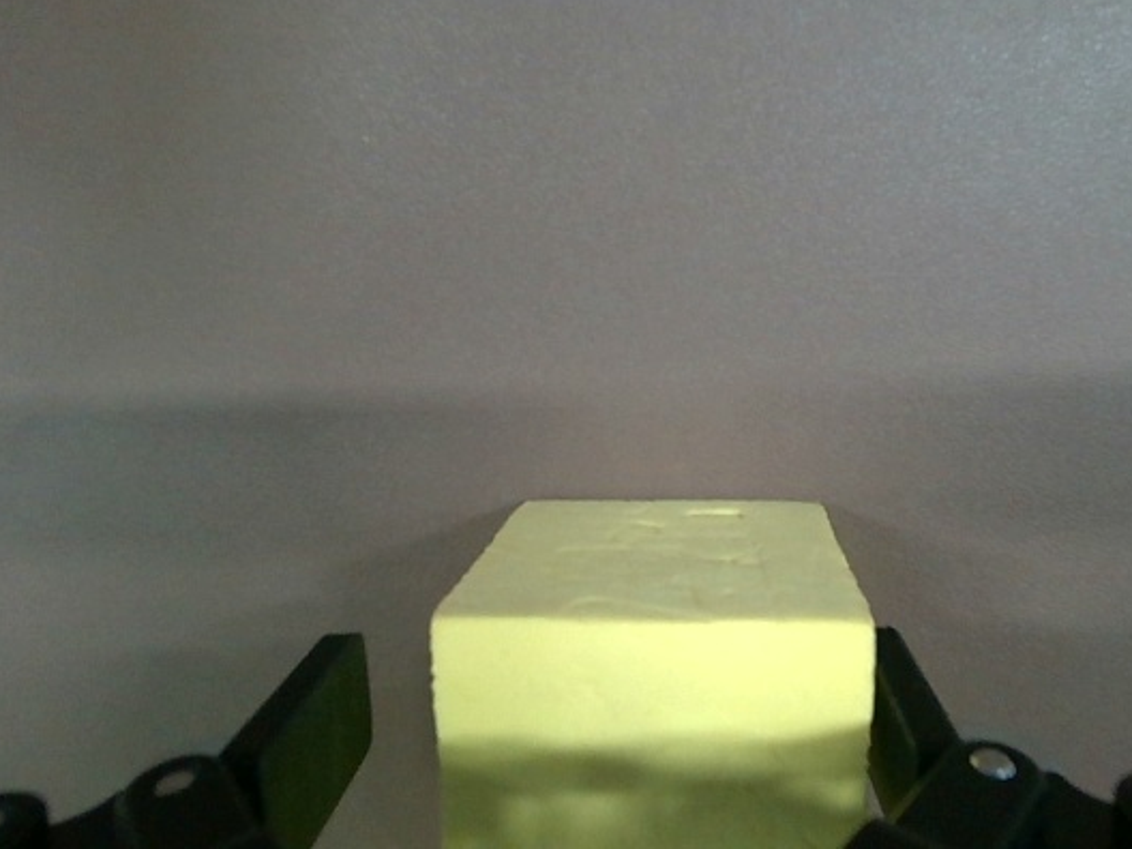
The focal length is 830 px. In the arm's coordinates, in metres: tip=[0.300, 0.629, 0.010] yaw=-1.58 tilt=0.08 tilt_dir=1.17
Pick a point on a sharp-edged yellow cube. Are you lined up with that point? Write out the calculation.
Sharp-edged yellow cube: pixel (657, 665)
Where the gripper would land: (615, 639)
Offset right in the image: about 0.012 m
Offset up in the image: about 0.018 m (measured in the arm's xy plane; from this camera angle, the point appears below the landing spot)
Image right, in the arm's axes = (cos(yaw), sin(yaw)) = (cos(-1.58), sin(-1.58)) = (-0.009, -1.000)
Image up, in the arm's axes = (-sin(yaw), cos(yaw)) = (1.000, -0.009)
Move = offset right * image right + offset up * image up = 0.012 * (-0.009, -1.000) + 0.018 * (1.000, -0.009) = (0.018, -0.012) m
Goal = tip + move = (0.300, 0.629) + (0.018, -0.012) = (0.318, 0.617) m
Distance to move = sqrt(0.018^2 + (-0.012)^2) = 0.022 m
Lined up (within 0.02 m)? 0.022 >= 0.02, so no
